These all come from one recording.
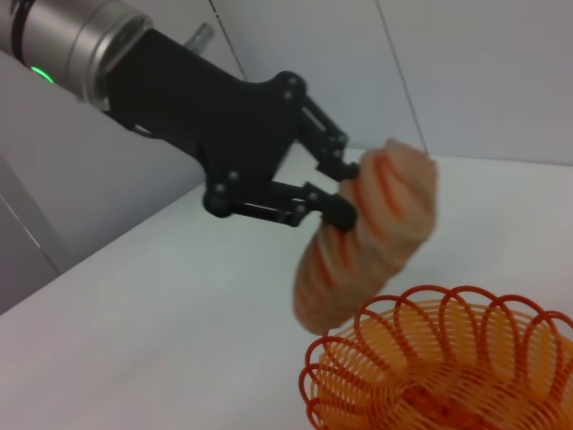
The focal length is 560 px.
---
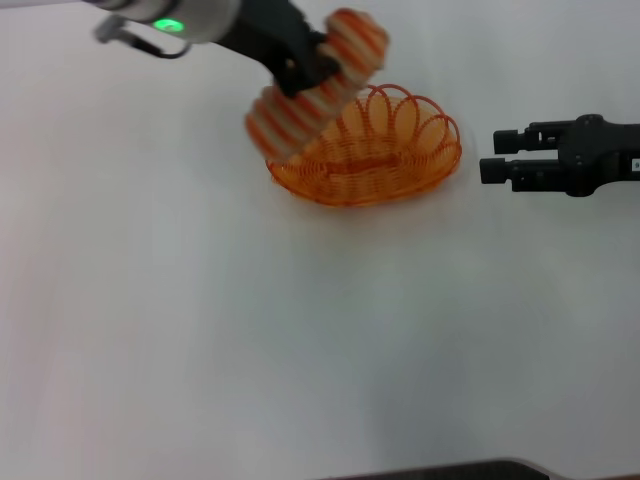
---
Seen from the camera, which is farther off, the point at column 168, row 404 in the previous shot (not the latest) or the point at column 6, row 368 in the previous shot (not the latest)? My answer is the point at column 6, row 368 in the previous shot (not the latest).
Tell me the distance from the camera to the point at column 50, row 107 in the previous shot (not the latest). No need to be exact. It's about 821 mm away.
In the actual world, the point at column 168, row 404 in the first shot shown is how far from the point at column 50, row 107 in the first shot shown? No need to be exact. I'd say 529 mm.
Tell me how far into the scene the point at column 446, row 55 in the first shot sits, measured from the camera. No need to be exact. Around 538 mm.
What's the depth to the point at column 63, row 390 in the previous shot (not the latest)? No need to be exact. About 560 mm.
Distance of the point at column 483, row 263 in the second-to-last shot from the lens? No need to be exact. 442 mm.
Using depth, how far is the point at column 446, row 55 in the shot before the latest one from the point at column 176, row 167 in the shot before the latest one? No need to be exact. approx 526 mm
